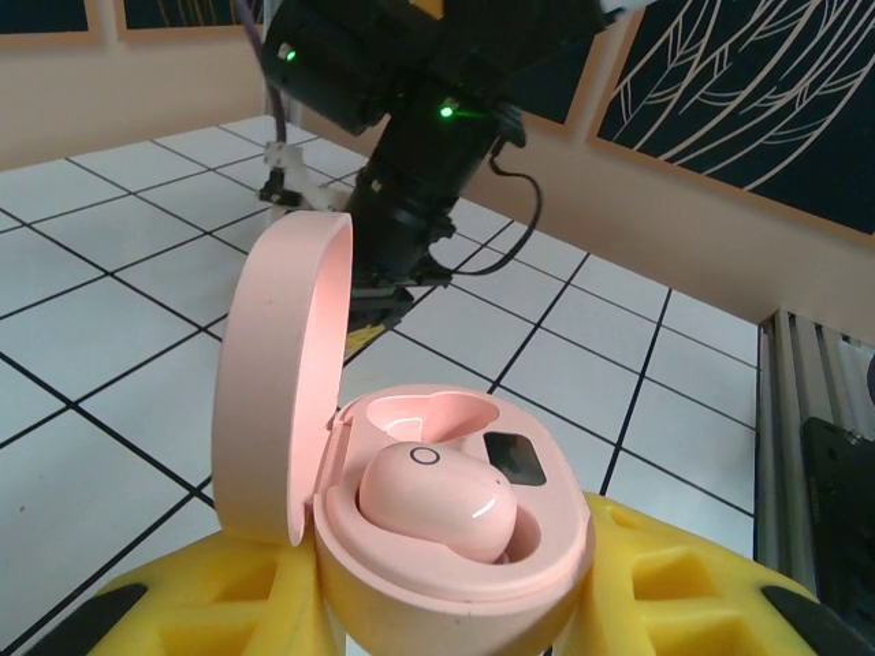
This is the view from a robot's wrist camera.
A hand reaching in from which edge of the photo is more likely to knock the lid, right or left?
left

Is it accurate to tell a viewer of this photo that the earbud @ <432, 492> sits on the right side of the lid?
yes

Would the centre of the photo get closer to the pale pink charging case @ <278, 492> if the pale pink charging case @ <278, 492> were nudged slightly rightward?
yes

